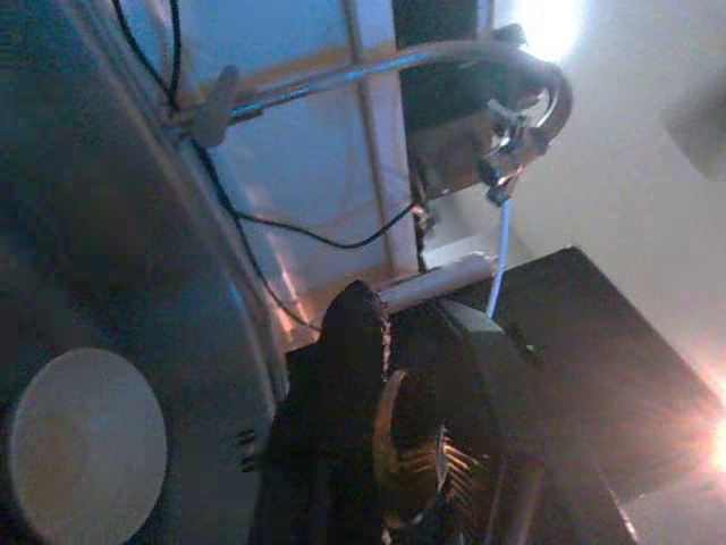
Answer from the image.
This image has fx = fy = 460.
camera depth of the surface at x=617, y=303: 0.552 meters
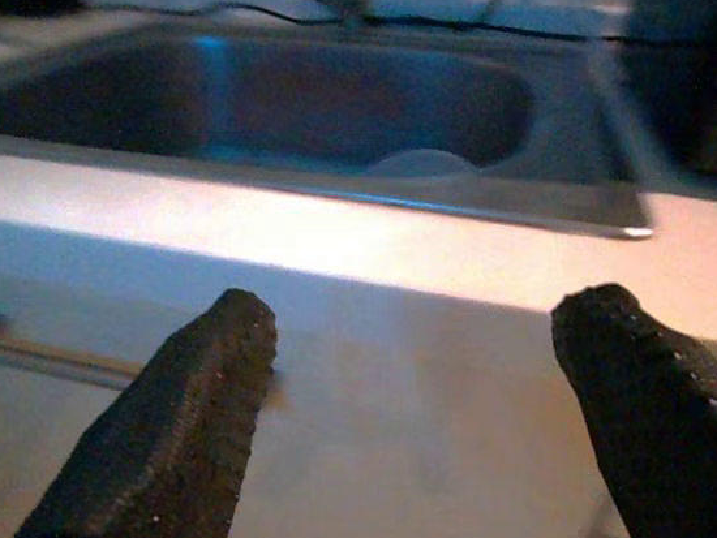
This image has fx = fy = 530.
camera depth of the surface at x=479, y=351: 0.209 meters
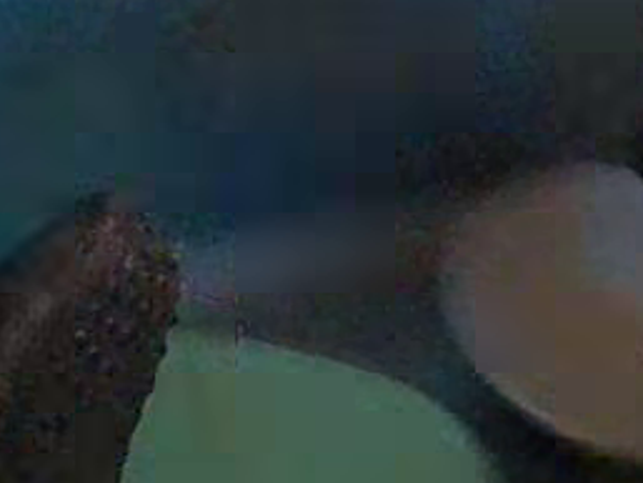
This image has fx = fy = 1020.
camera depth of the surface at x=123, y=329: 0.093 meters
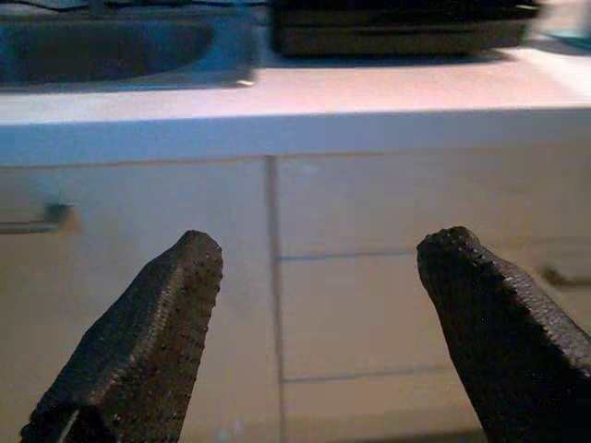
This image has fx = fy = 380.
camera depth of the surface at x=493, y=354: 0.071 meters
